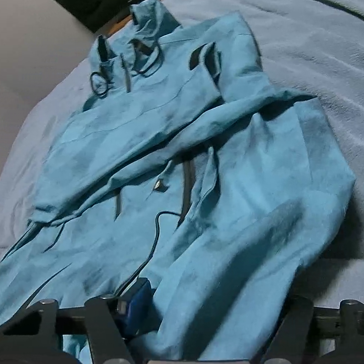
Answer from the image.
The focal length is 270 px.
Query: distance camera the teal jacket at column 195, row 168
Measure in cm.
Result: Approximately 36.1 centimetres.
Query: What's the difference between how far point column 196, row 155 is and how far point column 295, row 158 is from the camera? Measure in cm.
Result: Approximately 11.3 centimetres.
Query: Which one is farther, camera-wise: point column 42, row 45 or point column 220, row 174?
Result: Point column 42, row 45.
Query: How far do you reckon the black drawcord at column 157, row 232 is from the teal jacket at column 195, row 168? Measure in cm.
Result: Approximately 9.6 centimetres.
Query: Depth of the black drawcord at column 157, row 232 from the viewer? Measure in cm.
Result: Approximately 34.5 centimetres.
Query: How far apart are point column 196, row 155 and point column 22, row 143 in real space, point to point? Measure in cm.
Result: Approximately 108.0 centimetres.
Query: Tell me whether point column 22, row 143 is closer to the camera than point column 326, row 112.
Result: No.
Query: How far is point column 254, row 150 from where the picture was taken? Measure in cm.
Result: Approximately 29.8 centimetres.
